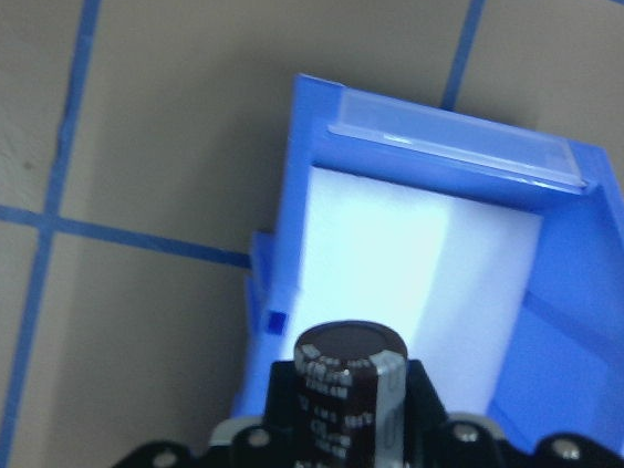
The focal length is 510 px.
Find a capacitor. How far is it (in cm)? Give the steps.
Pixel: (351, 362)
Edges: (297, 394), (404, 394)
Size in pixels = 404 − 297 = 107 px
Actual size ≈ 2.7 cm
Depth = focal length × actual size / size in pixels = 510 × 2.7 / 107 = 12.9 cm
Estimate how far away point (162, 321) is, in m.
0.35
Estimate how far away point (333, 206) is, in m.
0.34
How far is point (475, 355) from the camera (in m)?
0.37
